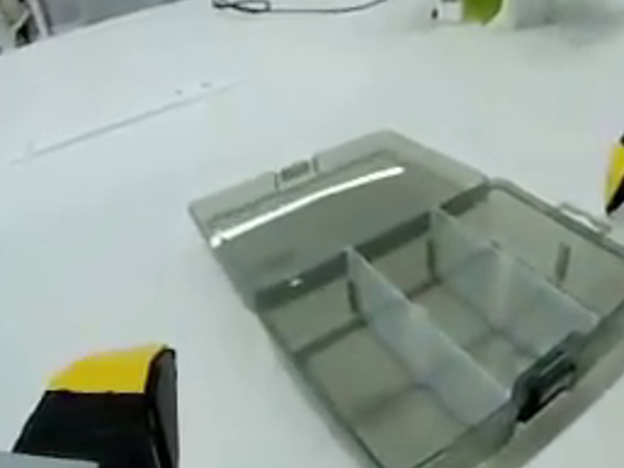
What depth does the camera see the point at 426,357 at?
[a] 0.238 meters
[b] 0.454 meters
[a] 0.238 meters
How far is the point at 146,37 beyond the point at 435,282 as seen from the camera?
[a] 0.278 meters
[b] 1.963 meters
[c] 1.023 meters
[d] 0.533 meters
[d] 0.533 meters
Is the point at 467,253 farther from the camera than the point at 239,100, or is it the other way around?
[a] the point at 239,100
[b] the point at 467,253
[a] the point at 239,100
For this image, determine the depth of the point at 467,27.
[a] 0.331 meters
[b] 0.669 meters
[b] 0.669 meters
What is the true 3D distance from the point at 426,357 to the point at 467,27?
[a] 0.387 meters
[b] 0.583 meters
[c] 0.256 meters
[b] 0.583 meters
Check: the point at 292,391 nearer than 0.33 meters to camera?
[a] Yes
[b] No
[a] Yes
